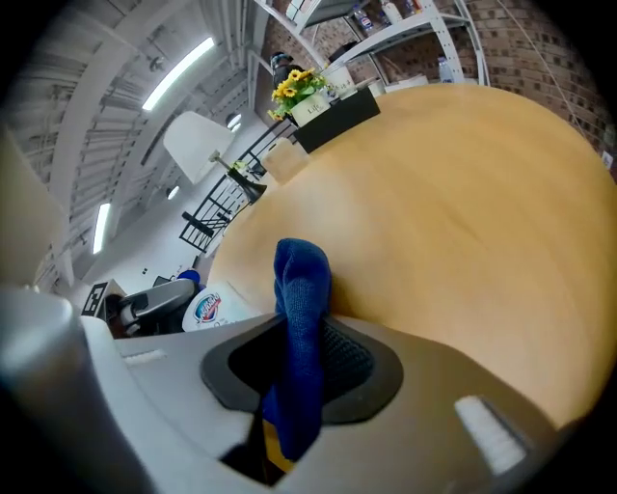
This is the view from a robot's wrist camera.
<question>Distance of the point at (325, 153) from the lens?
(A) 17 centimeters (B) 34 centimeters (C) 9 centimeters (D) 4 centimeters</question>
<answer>B</answer>
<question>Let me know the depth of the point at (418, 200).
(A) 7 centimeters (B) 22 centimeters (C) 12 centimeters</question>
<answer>C</answer>
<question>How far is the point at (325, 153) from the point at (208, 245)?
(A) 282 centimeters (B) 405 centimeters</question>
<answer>B</answer>
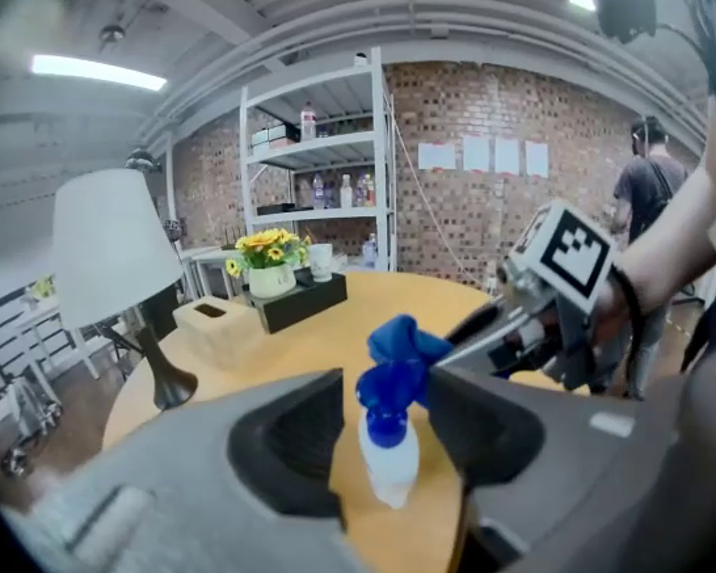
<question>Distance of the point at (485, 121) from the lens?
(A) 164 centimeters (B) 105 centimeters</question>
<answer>B</answer>
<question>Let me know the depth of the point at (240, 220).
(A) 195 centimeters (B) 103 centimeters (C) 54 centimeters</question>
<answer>A</answer>
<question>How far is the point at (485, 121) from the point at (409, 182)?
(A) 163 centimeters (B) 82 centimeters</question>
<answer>B</answer>
